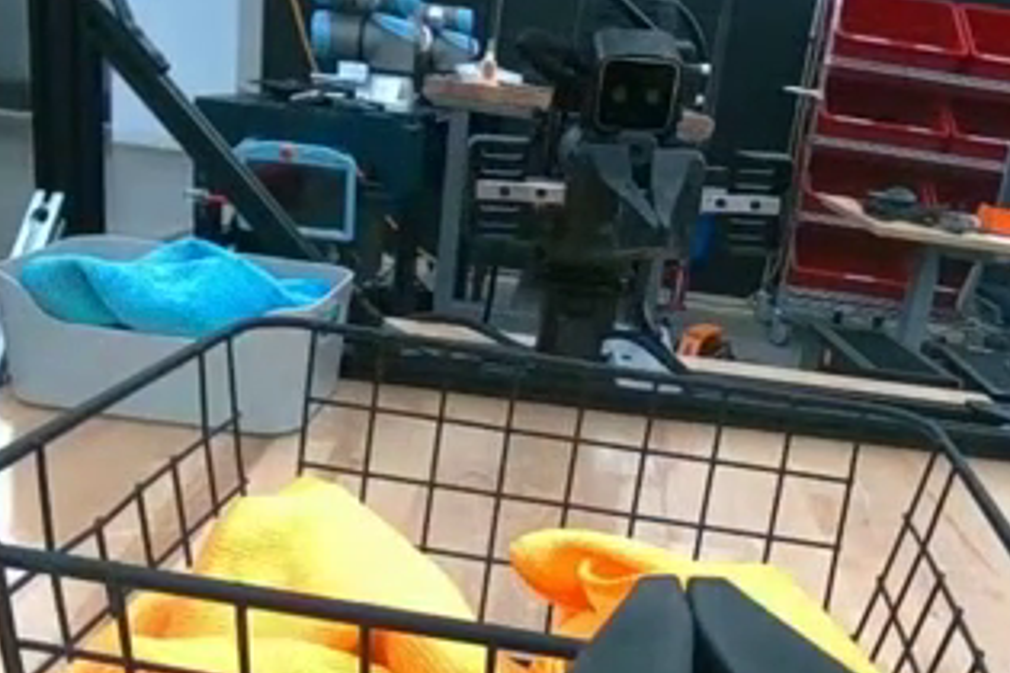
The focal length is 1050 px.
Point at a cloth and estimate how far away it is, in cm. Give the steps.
Location: (190, 286)
Endpoints: (24, 286), (325, 286)
Span in pixels = 325 - 24 = 301 px
Physical span ≈ 17.6 cm
Distance from the camera = focal length · physical span / span in pixels = 1050 · 17.6 / 301 = 61.4 cm
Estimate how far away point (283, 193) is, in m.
2.585
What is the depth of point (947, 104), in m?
3.704
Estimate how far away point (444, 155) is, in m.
2.670
